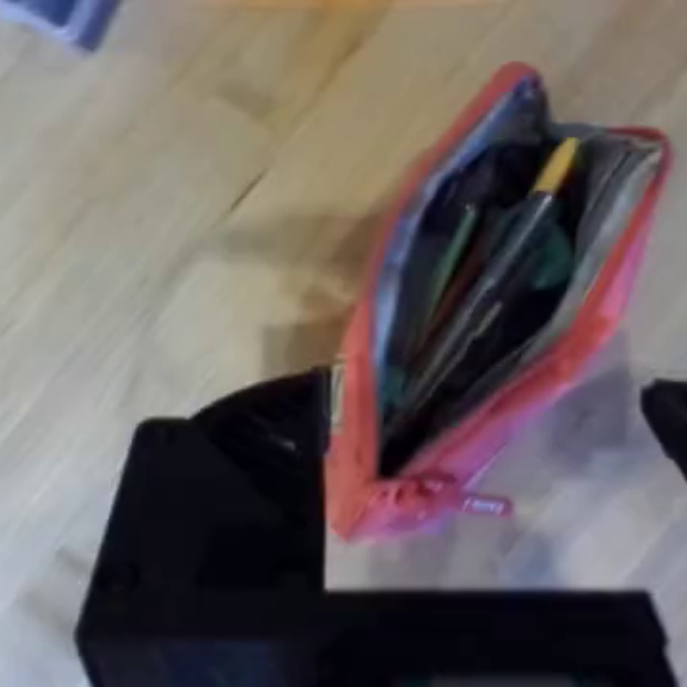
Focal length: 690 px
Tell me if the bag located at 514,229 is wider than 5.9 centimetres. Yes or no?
Yes.
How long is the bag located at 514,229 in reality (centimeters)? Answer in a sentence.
It comes to about 20.9 centimetres.
